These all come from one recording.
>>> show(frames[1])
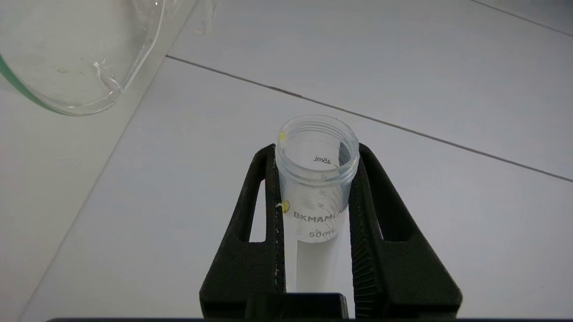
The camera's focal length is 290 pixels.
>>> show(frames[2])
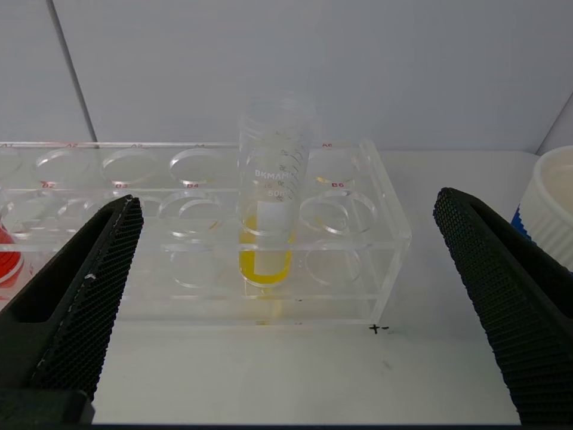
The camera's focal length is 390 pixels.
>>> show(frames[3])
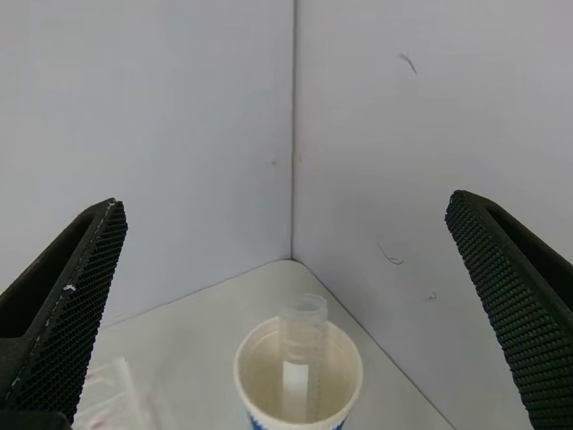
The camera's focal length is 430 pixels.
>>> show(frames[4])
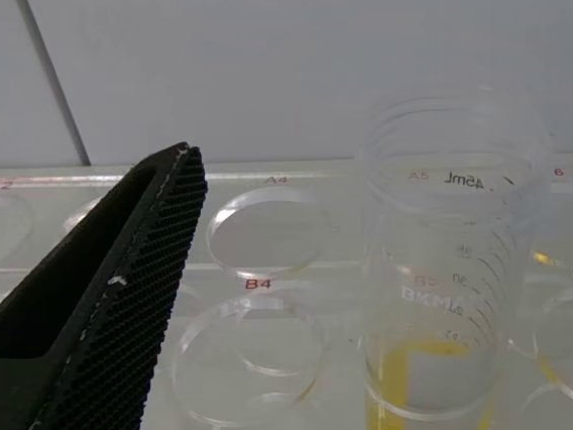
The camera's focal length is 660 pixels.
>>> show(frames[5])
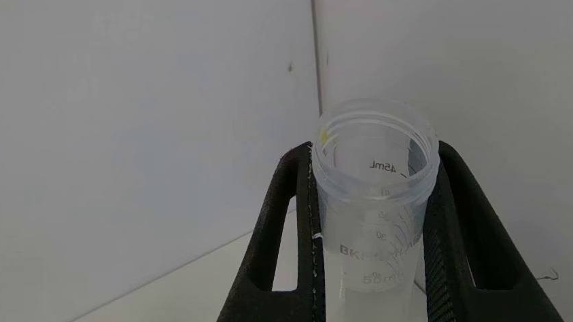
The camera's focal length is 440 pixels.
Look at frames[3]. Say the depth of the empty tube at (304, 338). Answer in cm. 27.8 cm
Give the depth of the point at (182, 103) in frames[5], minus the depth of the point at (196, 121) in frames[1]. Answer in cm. -11.2 cm
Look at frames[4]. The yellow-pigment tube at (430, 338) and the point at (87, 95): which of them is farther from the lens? the point at (87, 95)
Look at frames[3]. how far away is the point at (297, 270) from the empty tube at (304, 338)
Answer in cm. 17.5 cm
